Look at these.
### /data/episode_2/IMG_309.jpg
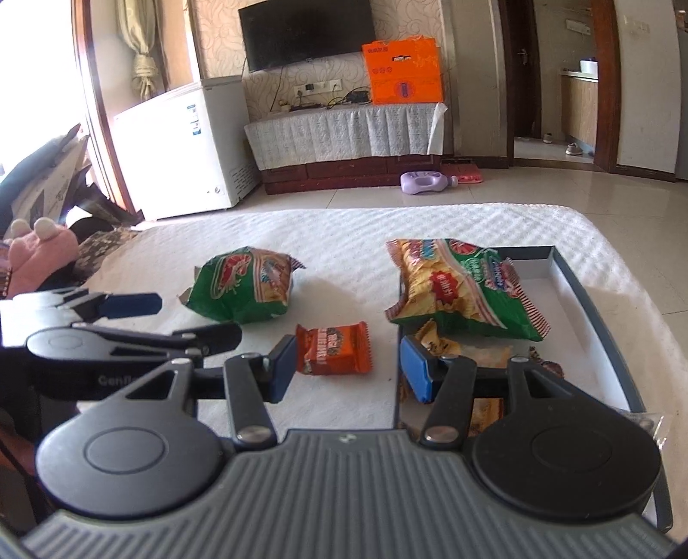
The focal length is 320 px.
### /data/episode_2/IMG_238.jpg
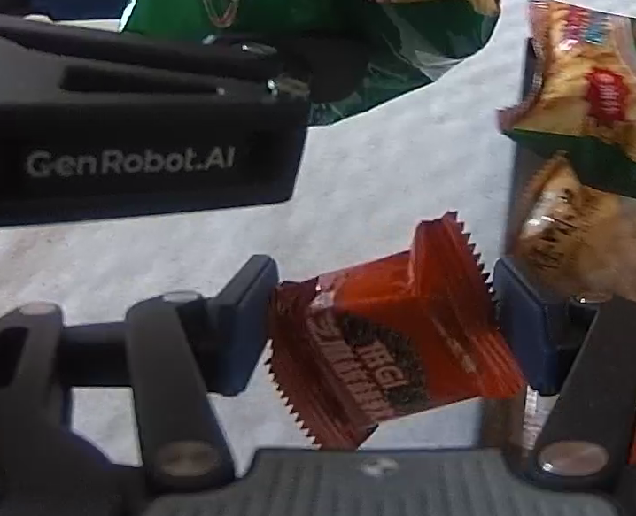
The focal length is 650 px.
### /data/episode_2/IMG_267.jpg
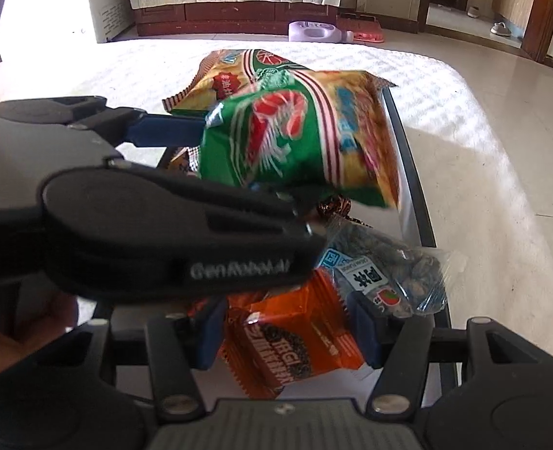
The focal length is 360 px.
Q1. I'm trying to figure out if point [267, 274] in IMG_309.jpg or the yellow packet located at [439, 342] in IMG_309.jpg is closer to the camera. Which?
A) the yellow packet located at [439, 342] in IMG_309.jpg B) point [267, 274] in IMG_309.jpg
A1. A)

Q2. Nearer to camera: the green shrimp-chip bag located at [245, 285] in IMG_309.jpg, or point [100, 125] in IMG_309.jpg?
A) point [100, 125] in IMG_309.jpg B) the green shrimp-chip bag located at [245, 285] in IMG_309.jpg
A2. B)

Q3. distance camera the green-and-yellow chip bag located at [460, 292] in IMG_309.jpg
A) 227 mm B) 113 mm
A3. A)

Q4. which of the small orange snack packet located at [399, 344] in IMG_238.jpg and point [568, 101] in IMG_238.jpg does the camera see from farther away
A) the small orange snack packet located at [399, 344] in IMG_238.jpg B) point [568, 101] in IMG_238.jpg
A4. B)

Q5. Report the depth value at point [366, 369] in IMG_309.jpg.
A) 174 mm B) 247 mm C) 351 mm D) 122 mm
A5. B)

